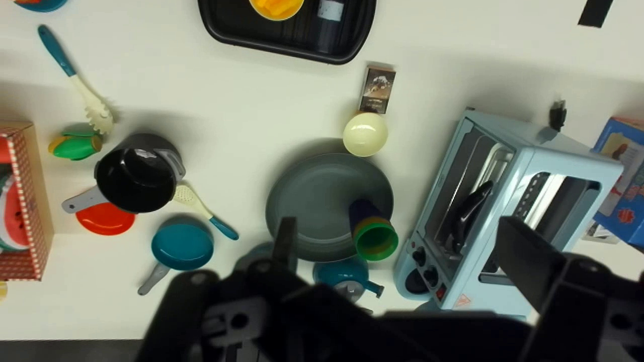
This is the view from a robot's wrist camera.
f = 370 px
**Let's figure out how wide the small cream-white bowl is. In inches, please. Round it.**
3in.

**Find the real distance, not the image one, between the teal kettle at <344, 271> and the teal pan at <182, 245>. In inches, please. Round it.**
13in.

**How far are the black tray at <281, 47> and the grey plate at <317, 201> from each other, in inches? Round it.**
12in.

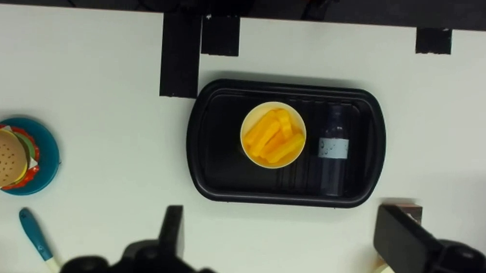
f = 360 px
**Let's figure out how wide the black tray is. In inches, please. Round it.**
6in.

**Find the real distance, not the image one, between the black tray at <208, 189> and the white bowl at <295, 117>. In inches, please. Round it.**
6in.

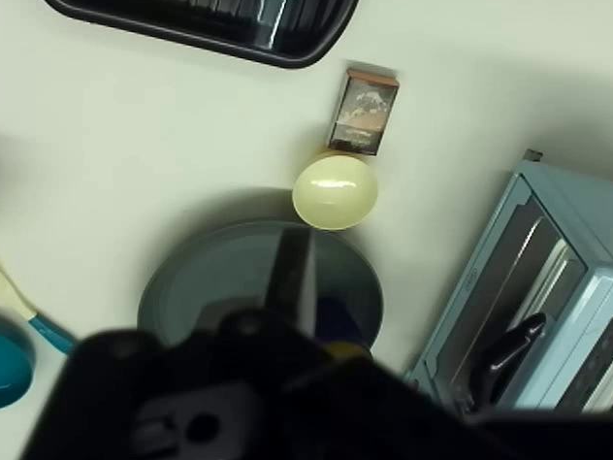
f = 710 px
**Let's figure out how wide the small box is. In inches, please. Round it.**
2in.

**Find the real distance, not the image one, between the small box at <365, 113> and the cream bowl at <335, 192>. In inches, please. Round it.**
3in.

